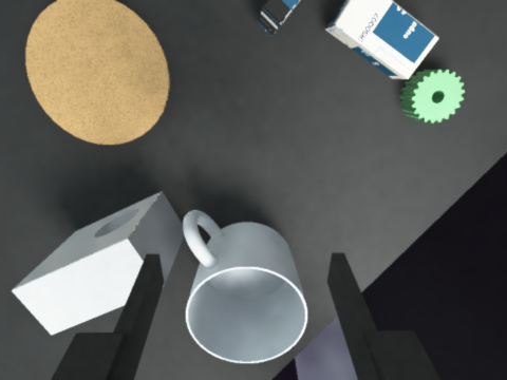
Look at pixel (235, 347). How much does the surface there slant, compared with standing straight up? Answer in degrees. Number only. 1
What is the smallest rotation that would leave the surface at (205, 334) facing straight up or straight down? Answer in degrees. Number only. 89
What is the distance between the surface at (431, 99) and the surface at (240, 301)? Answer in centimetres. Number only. 22.5
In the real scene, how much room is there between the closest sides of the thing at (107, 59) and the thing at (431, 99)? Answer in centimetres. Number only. 17.0
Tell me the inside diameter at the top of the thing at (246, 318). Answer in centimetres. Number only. 8.2
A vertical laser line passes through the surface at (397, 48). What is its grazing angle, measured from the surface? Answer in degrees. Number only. 90
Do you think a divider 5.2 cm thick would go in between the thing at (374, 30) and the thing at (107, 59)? yes
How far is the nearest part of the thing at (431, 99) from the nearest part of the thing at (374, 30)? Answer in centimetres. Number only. 1.0
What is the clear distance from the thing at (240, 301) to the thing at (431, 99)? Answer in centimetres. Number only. 13.6
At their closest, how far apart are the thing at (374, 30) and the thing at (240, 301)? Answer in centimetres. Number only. 14.7
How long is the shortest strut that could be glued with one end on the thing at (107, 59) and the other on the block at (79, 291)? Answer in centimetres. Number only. 4.7
